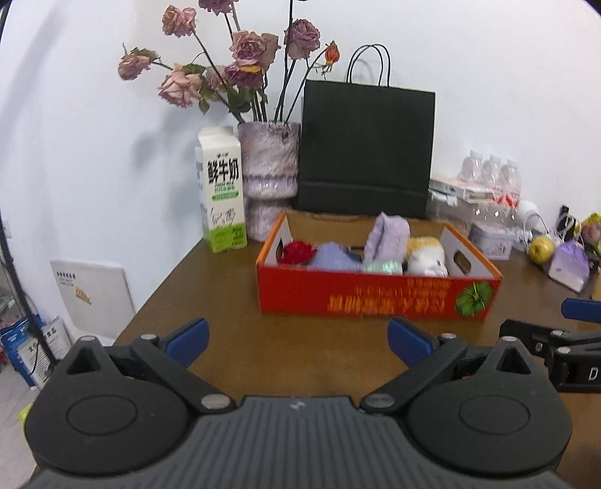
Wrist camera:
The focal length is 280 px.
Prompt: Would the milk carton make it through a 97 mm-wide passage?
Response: Yes.

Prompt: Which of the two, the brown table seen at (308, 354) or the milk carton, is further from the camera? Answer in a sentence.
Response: The milk carton sits farther back.

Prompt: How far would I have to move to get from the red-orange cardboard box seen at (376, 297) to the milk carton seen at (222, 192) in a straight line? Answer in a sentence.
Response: I get 325 mm.

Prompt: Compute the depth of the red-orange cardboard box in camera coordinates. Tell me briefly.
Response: About 329 mm.

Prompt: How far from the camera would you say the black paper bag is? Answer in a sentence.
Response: Its depth is about 493 mm.

